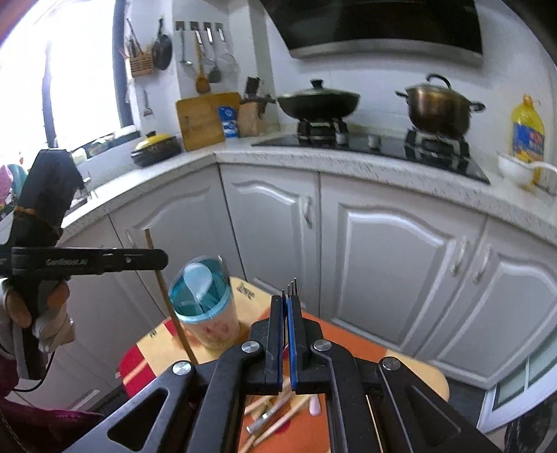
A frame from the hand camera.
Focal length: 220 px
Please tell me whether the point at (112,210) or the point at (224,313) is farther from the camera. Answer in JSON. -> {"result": "point at (112,210)"}
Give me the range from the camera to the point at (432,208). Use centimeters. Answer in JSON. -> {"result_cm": 40.8}
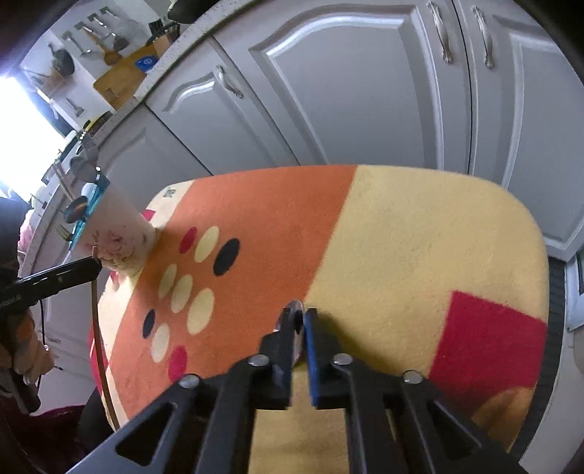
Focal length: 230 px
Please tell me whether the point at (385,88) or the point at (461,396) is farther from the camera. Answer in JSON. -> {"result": "point at (385,88)"}
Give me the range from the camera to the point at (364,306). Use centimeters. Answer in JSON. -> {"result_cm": 12.1}
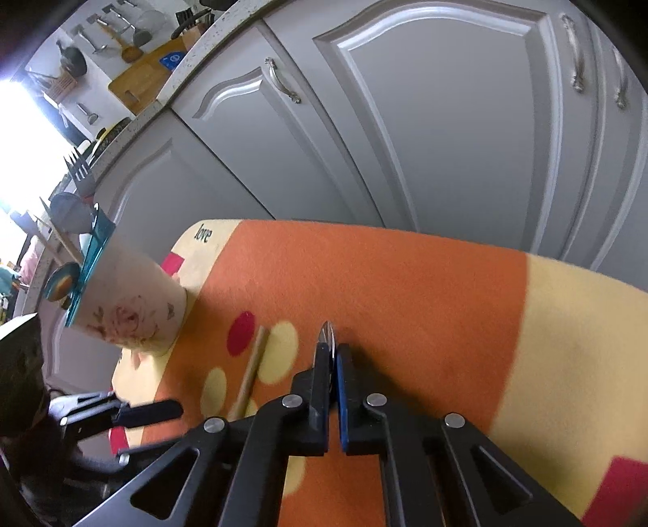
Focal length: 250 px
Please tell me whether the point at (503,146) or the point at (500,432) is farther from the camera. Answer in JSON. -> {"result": "point at (503,146)"}
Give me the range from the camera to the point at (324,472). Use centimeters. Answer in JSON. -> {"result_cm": 10.4}
